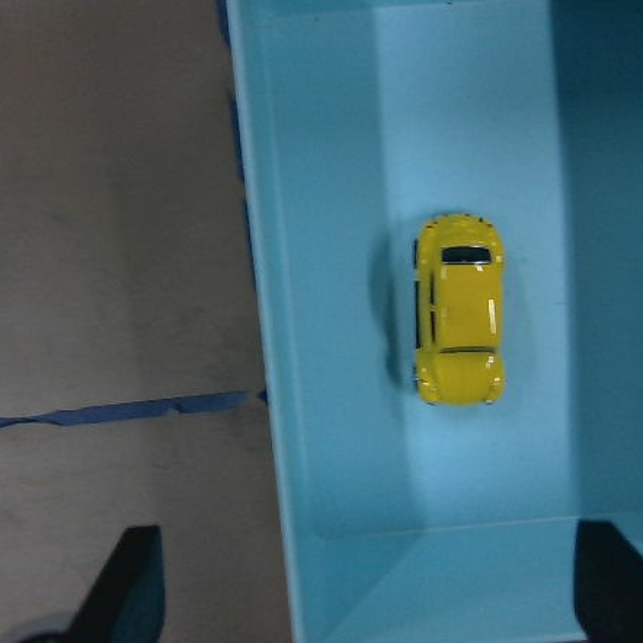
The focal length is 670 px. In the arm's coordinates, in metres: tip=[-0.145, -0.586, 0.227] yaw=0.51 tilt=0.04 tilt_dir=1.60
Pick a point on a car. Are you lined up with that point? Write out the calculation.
Car: pixel (458, 246)
Where the gripper would land: (330, 372)
Offset right in the image ≈ 0.067 m
Offset up in the image ≈ 0.070 m
Image right, in the arm's axes = (cos(yaw), sin(yaw)) = (cos(0.51), sin(0.51)) = (0.873, 0.488)
Image up, in the arm's axes = (-sin(yaw), cos(yaw)) = (-0.488, 0.873)
Move = offset right × image right + offset up × image up = 0.067 × (0.873, 0.488) + 0.070 × (-0.488, 0.873) = (0.024, 0.094) m
New position = tip + move = (-0.145, -0.586) + (0.024, 0.094) = (-0.121, -0.492) m
Distance to move = √(0.024² + 0.094²) = 0.097 m
Lined up (within 0.02 m)? 0.097 ≥ 0.02, so no
